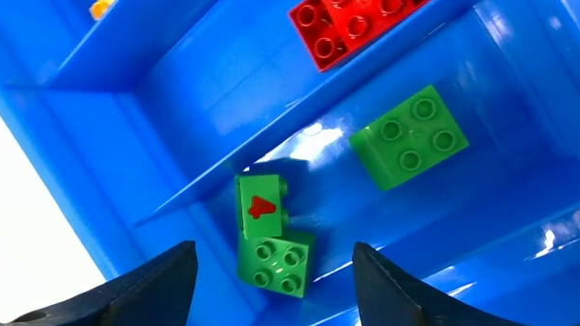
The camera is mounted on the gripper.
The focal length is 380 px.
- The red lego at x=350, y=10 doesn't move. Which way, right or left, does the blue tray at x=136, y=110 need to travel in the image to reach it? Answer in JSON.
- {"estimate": "right"}
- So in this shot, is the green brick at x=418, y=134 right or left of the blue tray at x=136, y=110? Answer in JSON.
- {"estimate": "right"}
